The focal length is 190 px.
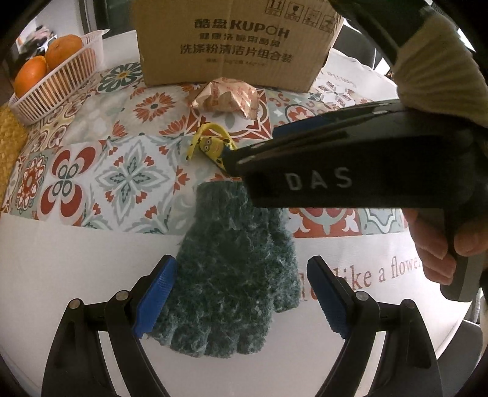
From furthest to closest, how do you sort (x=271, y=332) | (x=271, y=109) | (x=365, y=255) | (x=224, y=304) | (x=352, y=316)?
(x=271, y=109) > (x=365, y=255) > (x=271, y=332) > (x=224, y=304) > (x=352, y=316)

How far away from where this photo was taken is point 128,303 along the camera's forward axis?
0.065 meters

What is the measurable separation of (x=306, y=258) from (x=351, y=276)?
2.19 inches

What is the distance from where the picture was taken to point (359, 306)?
0.204 feet

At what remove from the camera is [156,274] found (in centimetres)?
8.9

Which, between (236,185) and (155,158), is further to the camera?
(155,158)

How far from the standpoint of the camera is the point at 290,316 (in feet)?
0.434

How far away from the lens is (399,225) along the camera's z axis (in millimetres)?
184

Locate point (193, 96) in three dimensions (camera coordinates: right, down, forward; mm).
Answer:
(-60, -137, 197)

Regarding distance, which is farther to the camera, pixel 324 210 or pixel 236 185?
pixel 324 210

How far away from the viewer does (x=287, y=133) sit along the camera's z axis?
14.8 cm

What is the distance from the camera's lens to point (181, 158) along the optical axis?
0.165 metres

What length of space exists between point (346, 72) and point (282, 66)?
0.304 m

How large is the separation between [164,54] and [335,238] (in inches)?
10.83

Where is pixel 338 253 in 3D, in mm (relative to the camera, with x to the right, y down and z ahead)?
(91, 43, 157)

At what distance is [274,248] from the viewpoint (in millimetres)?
119

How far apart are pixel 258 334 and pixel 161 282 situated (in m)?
0.073
